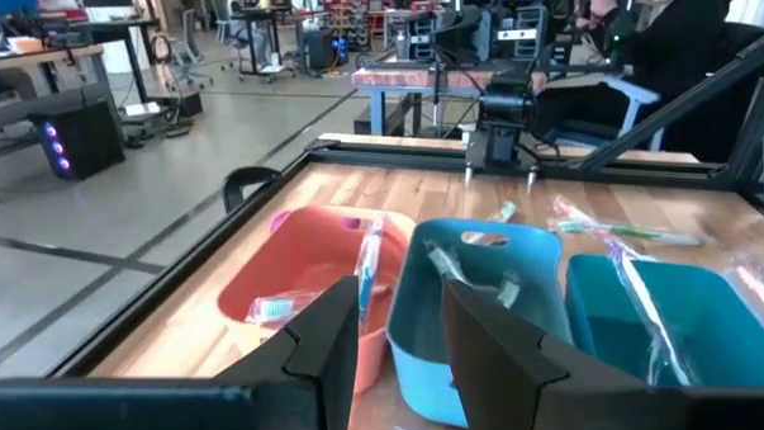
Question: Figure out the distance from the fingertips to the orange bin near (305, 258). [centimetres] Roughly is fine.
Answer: 38 cm

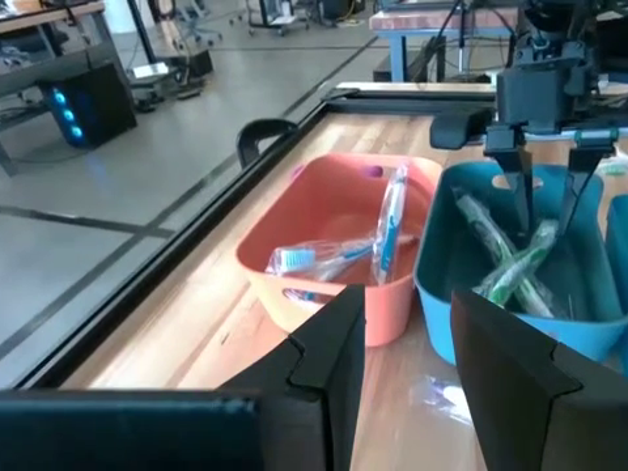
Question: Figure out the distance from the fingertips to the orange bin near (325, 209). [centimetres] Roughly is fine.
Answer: 38 cm

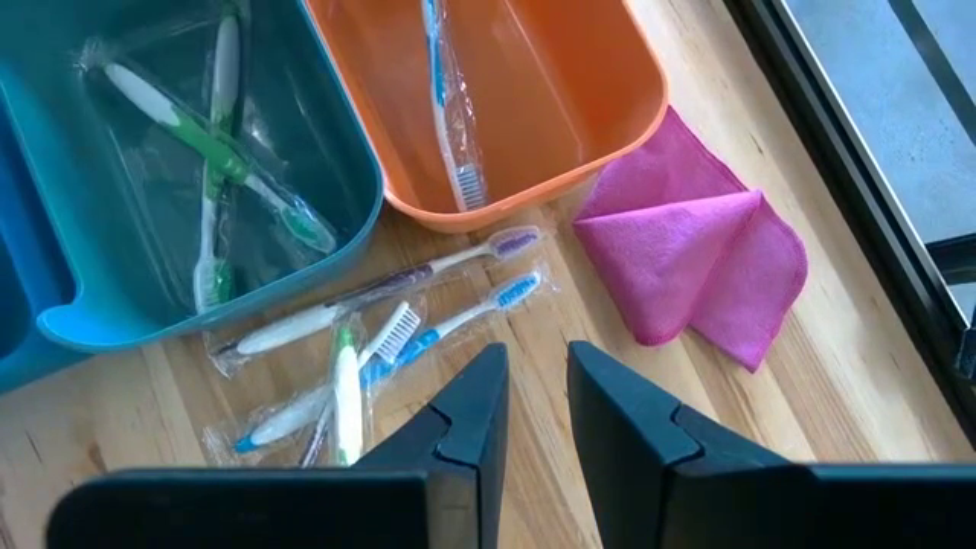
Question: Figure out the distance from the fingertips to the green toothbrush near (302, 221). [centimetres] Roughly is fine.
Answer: 17 cm

